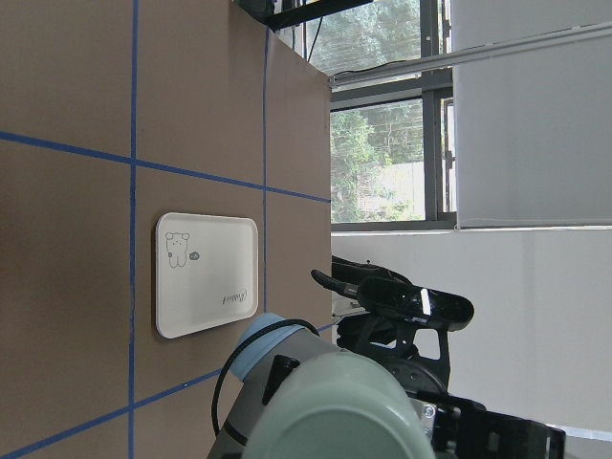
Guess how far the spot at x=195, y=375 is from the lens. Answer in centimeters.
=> The spot at x=195, y=375 sits about 85.2 centimeters away.
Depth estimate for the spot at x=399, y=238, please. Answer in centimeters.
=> I'd say 251.8 centimeters.
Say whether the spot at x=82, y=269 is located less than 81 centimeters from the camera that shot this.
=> Yes.
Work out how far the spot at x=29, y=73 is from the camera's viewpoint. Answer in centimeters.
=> Maybe 57.7 centimeters.
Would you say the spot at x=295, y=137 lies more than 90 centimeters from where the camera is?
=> Yes.
